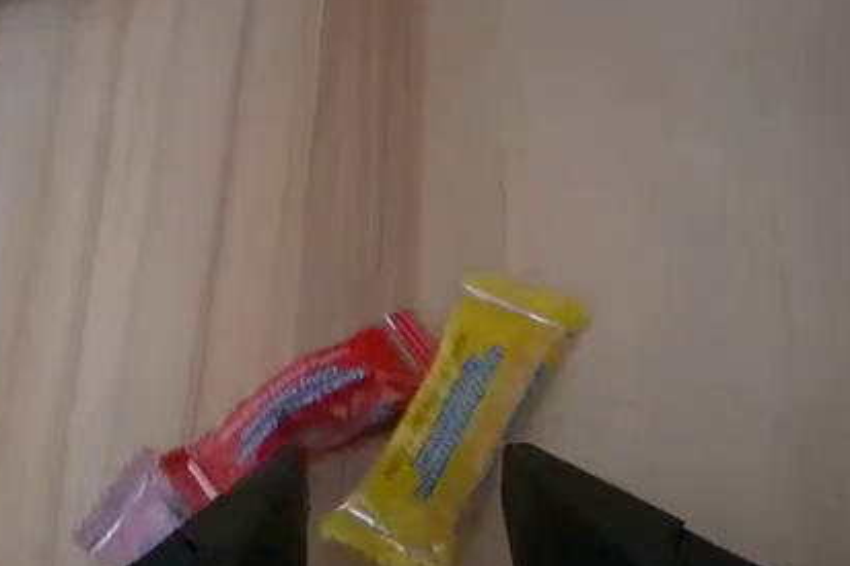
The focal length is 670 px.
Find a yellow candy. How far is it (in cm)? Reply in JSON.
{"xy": [511, 326], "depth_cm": 13.2}
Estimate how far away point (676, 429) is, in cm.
12.1
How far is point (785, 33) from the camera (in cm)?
13.5
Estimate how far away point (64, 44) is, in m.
0.202
